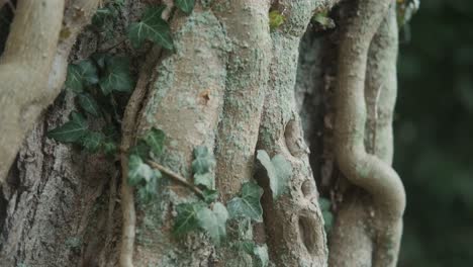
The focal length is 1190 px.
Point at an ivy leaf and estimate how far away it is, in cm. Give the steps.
Pixel: (276, 171)
Edges: (263, 150), (283, 192)
Size in the image = √((283 − 263)² + (192 − 150)²) = 47 px
Actual size ≈ 4.0 cm
Depth = focal length × actual size ÷ size in the image = 1190 × 4.0 ÷ 47 = 101.3 cm
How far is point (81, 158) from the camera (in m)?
1.01
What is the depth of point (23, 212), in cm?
98.9
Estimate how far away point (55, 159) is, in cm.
100.0
